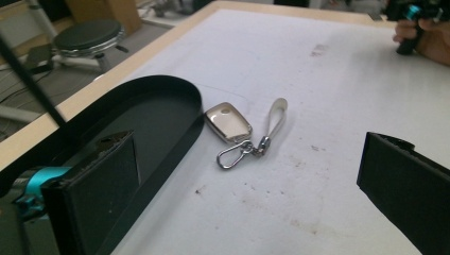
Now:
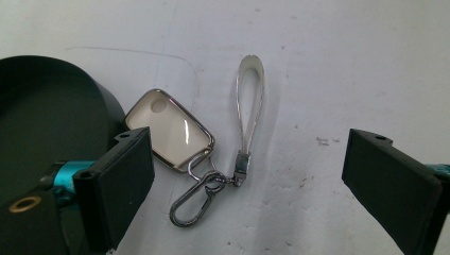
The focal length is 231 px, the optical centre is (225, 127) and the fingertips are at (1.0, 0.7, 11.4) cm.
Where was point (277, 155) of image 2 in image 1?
[286, 148]
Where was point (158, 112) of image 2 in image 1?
[224, 113]
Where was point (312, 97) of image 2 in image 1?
[313, 127]
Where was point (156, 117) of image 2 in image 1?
[222, 115]
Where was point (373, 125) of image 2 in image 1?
[348, 147]
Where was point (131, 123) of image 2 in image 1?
[208, 115]
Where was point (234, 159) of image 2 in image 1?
[261, 140]
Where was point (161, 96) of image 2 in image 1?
[229, 107]
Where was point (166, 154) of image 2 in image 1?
[223, 130]
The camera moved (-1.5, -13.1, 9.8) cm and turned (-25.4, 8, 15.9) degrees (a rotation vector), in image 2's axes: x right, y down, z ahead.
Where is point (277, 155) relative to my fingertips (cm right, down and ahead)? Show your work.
In image 1: (286, 148)
Lens distortion: small
With the camera's turn undone = (286, 148) rotated by (25.4, -8, -15.9) degrees = (244, 30)
Disparity in y = 30 - 155 = -125 px
Pixels from centre = 30 - 127 = -97 px
Depth = (focal length * move down - pixels from centre * move ahead) / disparity = (231 * (-13.1) - (-97) * 9.8) / (-125) = (-3026.1 - (-950.6)) / (-125) = -2075.5 / (-125) = 16.6 cm
Right of the camera = (x - centre x) * depth / focal length = (277 - 225) * 16.6 / 231 = 3.7 cm
Down from the camera = (y - centre y) * depth / focal length = (155 - 127) * 16.6 / 231 = 2.0 cm
From the fingertips = (right, down, depth) - fingertips = (3.7, 2.0, 16.6) - (1.0, 0.7, 11.4) = (2.7, 1.3, 5.2) cm
If I closed now, would that point be between the fingertips? no
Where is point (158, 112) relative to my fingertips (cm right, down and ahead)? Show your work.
In image 1: (224, 113)
Lens distortion: small
With the camera's turn undone = (224, 113) rotated by (25.4, -8, -15.9) degrees = (169, 6)
Disparity in y = 6 - 112 = -106 px
Pixels from centre = 6 - 127 = -121 px
Depth = (focal length * move down - pixels from centre * move ahead) / disparity = (231 * (-13.1) - (-121) * 9.8) / (-106) = (-3026.1 - (-1185.8)) / (-106) = -1840.3 / (-106) = 17.4 cm
Right of the camera = (x - centre x) * depth / focal length = (158 - 225) * 17.4 / 231 = -5.0 cm
Down from the camera = (y - centre y) * depth / focal length = (112 - 127) * 17.4 / 231 = -1.1 cm
From the fingertips = (right, down, depth) - fingertips = (-5.0, -1.1, 17.4) - (1.0, 0.7, 11.4) = (-6.0, -1.8, 6.0) cm
If I closed now, would that point be between the fingertips? no
